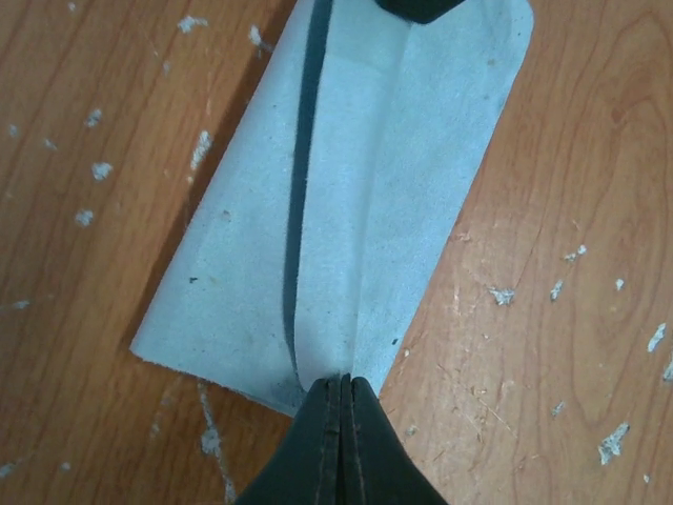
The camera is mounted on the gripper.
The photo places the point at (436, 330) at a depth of 11.1 cm.
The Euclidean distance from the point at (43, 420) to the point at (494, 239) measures 12.3 cm.
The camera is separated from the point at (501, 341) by 11.4 cm.
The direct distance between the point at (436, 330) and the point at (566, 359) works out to 4.0 cm.
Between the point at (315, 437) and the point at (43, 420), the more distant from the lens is the point at (43, 420).
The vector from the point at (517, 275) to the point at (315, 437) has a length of 7.8 cm.
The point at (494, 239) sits 11.6 cm from the camera.
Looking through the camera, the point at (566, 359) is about 11.6 cm away.
